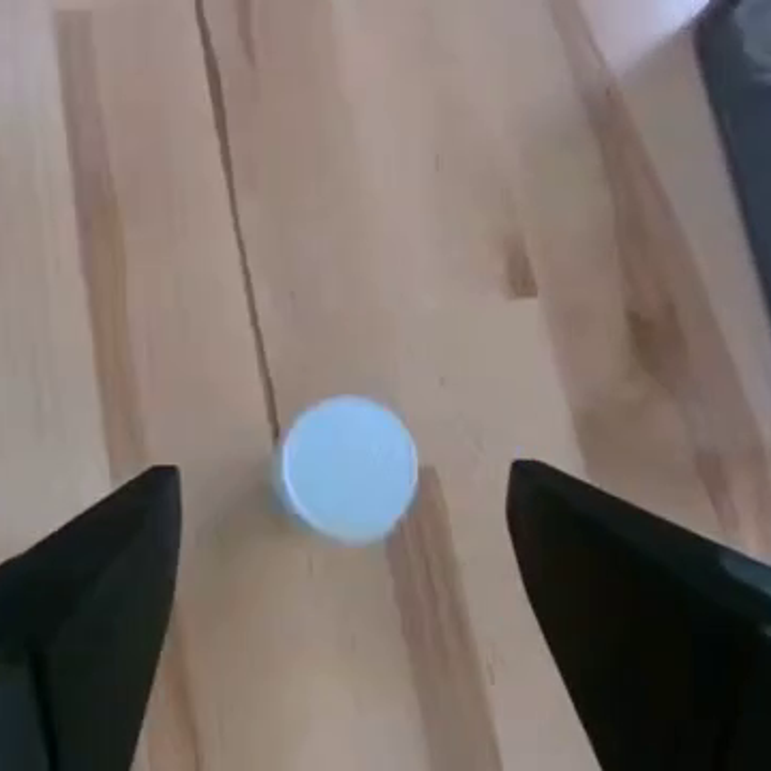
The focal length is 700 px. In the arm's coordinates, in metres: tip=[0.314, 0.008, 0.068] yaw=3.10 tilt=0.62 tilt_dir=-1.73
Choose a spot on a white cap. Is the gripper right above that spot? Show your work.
White cap: pixel (348, 450)
Where the gripper would land: (346, 507)
Gap right in the image ≈ 0.001 m
Gap up in the image ≈ 0.010 m
Image right, in the arm's axes = (cos(yaw), sin(yaw)) = (cos(3.10), sin(3.10)) = (-0.999, 0.042)
Image up, in the arm's axes = (-sin(yaw), cos(yaw)) = (-0.042, -0.999)
Move = gap right × image right + gap up × image up = 0.001 × (-0.999, 0.042) + 0.010 × (-0.042, -0.999) = (-0.001, -0.010) m
Goal = tip + move = (0.314, 0.008) + (-0.001, -0.010) = (0.313, -0.002) m
Distance to move = √((-0.001)² + (-0.010)²) = 0.010 m
Lined up (within 0.02 m)? 0.010 < 0.02, so yes
